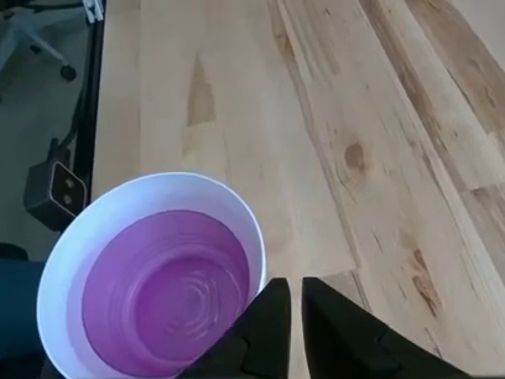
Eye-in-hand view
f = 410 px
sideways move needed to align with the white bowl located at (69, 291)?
About 14.5 centimetres to the left, I think.
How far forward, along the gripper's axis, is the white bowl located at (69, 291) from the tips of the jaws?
About 15.3 centimetres along the axis.
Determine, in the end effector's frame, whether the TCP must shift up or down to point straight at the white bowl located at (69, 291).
It's down in the gripper's frame.
